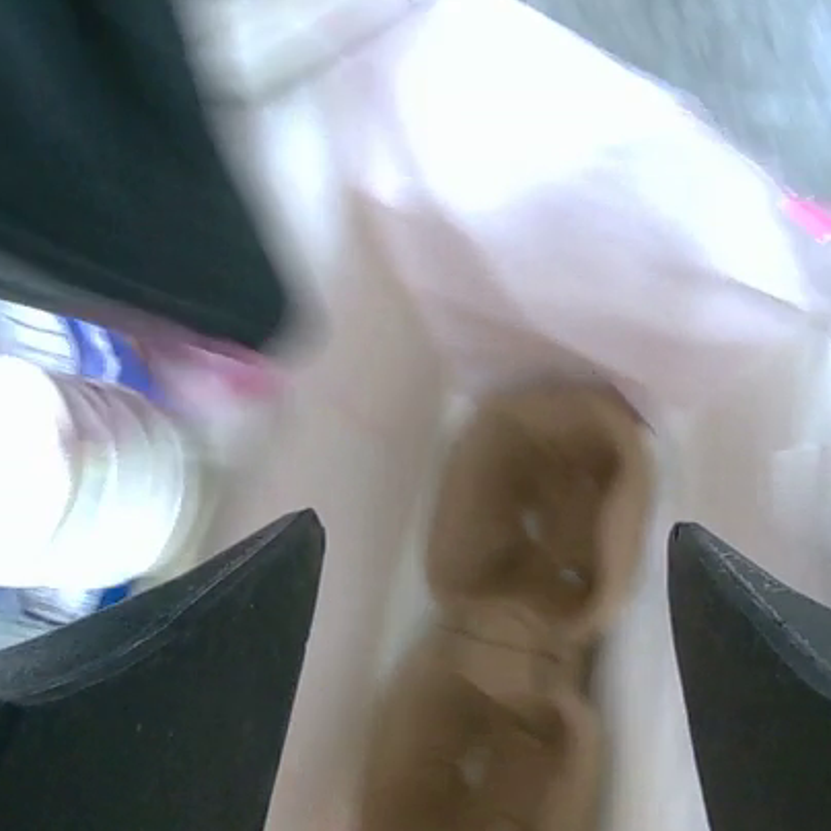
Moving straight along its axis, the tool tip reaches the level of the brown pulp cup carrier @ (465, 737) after 29 millimeters.
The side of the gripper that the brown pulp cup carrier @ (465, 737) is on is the left.
